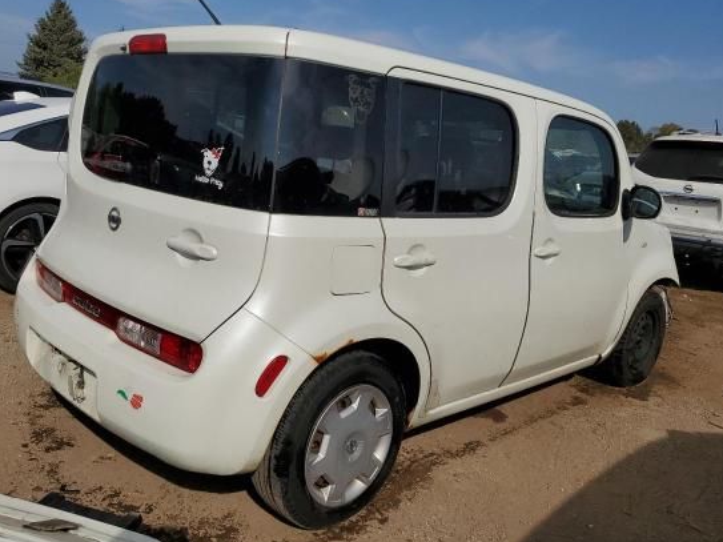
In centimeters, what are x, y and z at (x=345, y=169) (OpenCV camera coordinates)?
(-6, -38, 263)

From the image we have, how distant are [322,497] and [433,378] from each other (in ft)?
2.36

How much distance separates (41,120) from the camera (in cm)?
532

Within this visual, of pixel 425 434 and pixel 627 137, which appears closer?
pixel 425 434

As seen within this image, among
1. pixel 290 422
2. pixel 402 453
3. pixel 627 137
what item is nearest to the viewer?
pixel 290 422

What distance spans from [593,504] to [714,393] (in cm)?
232

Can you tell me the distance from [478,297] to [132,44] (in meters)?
1.87

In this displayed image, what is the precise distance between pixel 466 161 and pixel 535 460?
1673 mm

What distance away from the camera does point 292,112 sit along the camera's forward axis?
8.05 ft

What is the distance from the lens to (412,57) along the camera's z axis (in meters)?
2.87

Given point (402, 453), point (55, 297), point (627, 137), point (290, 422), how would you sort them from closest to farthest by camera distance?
point (290, 422)
point (55, 297)
point (402, 453)
point (627, 137)

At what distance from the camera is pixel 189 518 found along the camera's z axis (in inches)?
111

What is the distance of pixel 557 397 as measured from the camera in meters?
4.68

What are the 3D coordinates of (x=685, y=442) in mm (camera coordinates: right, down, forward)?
(1926, 1024, 4195)

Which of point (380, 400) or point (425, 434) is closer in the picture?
point (380, 400)

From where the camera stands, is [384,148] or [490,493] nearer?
[384,148]

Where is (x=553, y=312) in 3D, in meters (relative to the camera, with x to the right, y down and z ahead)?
(1.02, 0.22, 3.73)

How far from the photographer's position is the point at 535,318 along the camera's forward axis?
3604mm

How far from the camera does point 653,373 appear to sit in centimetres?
541

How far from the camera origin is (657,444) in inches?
162

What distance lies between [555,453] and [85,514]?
247cm

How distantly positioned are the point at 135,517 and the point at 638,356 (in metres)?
3.69

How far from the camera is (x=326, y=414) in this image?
2691mm
